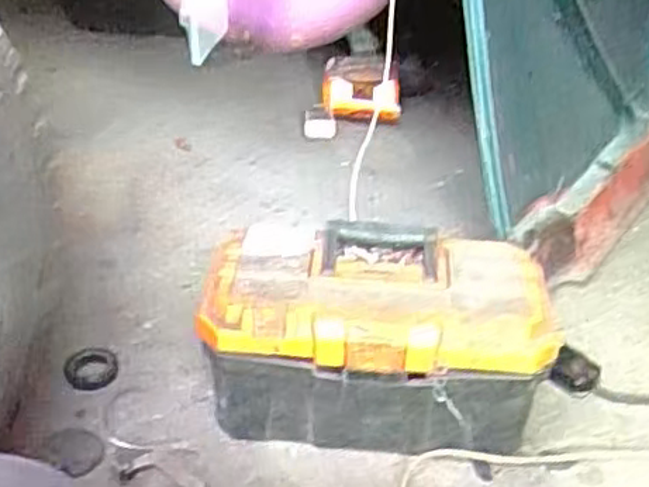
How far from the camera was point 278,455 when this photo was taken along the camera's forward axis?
1.019m

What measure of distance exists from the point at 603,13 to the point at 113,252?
3.015ft

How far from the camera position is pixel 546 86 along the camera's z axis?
1312mm

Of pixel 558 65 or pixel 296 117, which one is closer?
pixel 558 65

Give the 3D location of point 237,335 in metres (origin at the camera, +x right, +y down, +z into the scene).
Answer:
(-0.095, 0.100, 0.933)

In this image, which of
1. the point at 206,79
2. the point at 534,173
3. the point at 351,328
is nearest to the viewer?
the point at 351,328

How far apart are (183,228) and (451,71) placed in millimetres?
997

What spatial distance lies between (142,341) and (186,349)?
0.069 meters

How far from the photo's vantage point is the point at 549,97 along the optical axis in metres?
1.326

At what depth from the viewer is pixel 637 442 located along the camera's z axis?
106.3 cm

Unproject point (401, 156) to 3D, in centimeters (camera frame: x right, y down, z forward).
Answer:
(15.2, -17.0, 168.7)

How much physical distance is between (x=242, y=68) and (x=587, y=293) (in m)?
1.148

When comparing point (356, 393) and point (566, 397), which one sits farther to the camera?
point (566, 397)

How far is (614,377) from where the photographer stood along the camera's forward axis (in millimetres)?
1157

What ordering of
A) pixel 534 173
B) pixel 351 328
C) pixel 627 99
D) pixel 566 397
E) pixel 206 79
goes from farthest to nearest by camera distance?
pixel 206 79 > pixel 627 99 > pixel 534 173 > pixel 566 397 > pixel 351 328

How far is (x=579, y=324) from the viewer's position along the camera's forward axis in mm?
1245

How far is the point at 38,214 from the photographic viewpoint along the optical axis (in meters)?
0.783

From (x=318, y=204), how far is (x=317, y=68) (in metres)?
0.753

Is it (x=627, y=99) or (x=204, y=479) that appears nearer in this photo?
(x=204, y=479)

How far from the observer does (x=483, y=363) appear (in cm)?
91.0

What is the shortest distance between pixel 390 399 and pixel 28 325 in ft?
1.272

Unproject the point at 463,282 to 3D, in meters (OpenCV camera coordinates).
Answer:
(0.158, 0.044, 0.976)

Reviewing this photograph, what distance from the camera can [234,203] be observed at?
150.4cm
